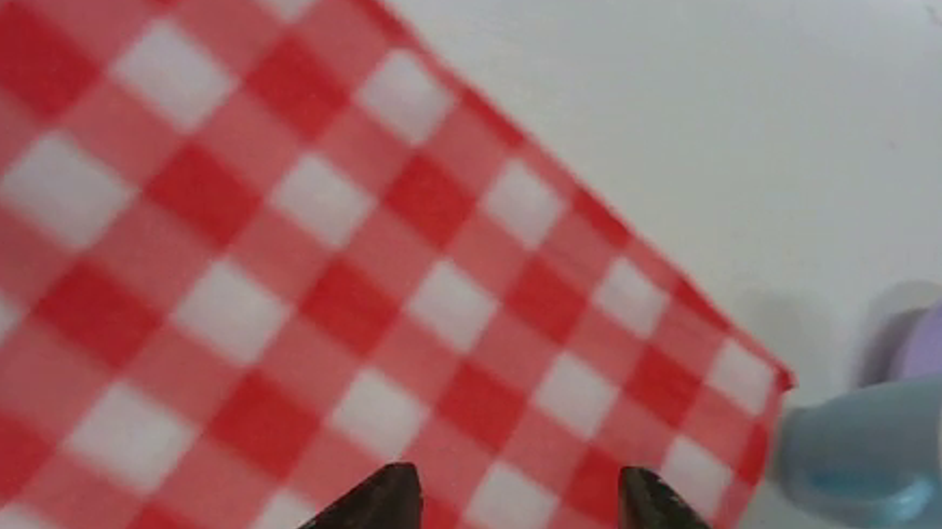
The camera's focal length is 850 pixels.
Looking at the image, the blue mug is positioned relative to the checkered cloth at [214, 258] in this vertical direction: down.
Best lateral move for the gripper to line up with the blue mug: right.
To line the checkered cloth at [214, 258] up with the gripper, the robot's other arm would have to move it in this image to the right.
